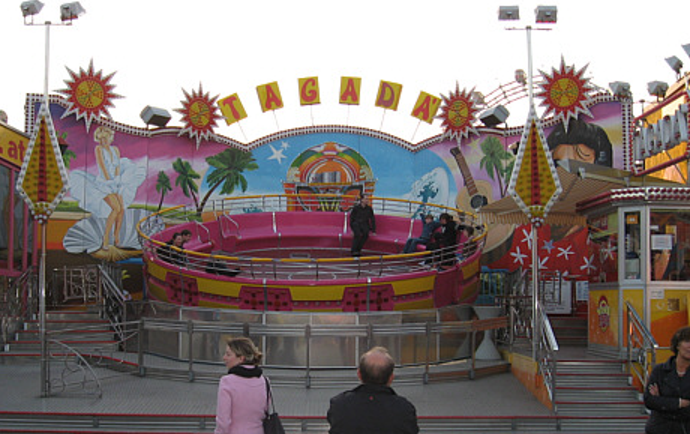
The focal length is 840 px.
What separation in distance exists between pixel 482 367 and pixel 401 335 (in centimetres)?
153

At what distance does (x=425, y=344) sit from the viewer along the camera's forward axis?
15.5 meters

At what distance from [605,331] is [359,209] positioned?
799 cm

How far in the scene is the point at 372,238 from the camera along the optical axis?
77.2ft

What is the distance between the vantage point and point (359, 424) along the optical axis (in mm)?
4543

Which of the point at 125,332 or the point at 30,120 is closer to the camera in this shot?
the point at 125,332

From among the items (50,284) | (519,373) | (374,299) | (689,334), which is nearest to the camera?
(689,334)

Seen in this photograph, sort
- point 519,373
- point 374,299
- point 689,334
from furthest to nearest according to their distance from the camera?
point 374,299 > point 519,373 > point 689,334

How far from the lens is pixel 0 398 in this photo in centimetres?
1242

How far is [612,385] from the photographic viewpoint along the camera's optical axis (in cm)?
1332

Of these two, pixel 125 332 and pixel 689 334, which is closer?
pixel 689 334

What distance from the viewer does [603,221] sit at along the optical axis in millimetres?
15234

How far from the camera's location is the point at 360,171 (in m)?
26.6

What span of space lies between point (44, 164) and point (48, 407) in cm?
432

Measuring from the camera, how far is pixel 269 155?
26510 mm

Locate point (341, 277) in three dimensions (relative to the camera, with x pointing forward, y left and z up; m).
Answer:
(19.57, 0.09, -1.40)

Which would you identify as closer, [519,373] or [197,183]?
[519,373]

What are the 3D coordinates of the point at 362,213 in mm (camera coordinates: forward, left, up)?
(21129, -432, 75)

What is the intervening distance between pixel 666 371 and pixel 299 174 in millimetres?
20230

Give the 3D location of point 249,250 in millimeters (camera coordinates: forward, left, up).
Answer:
(23513, 2688, -931)

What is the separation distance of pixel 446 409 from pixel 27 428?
5.89 meters

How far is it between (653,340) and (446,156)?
14595mm

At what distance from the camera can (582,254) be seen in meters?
25.9
